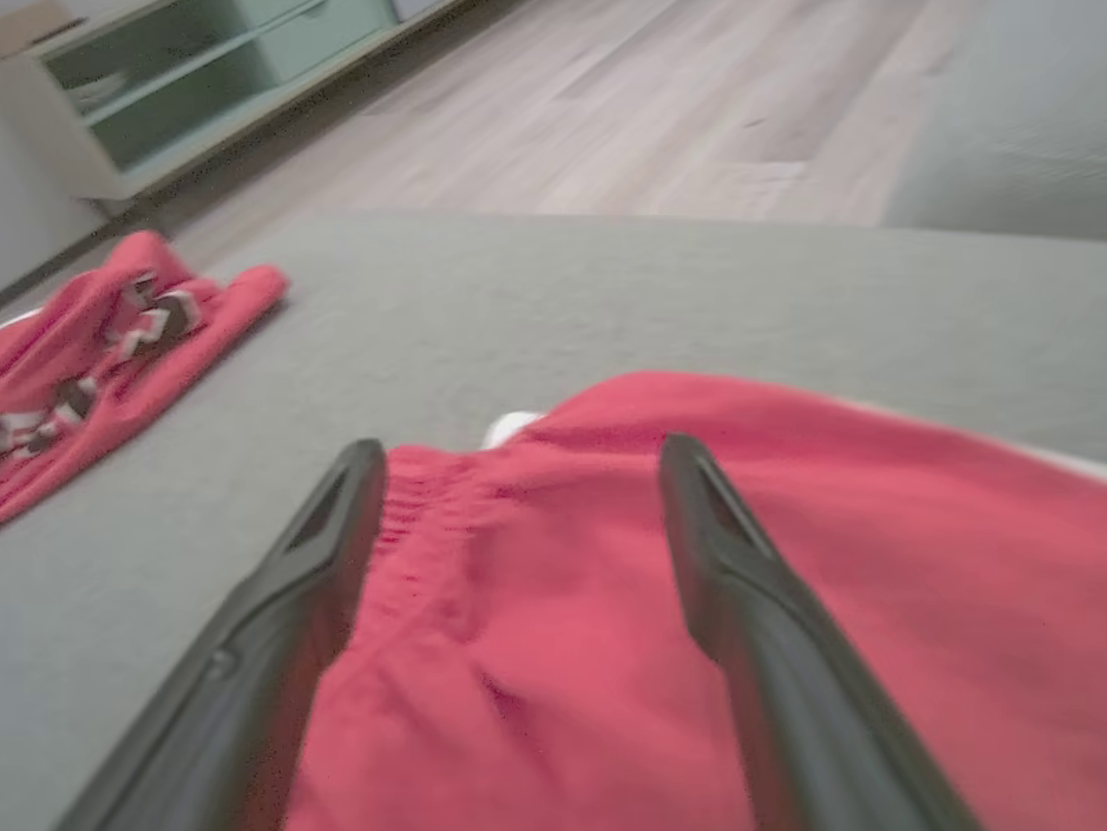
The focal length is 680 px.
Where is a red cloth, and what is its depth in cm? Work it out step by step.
Position in the image: (58, 385)
Opposite edges: (32, 314), (120, 443)
Size in pixels = sqrt((120 - 32)^2 + (443 - 314)^2) = 156 px
Real size ≈ 7.4 cm
Distance from the camera = focal length * real size / size in pixels = 680 * 7.4 / 156 = 32.3 cm
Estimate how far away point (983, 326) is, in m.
0.203
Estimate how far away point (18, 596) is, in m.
0.259
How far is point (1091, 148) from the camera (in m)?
0.324
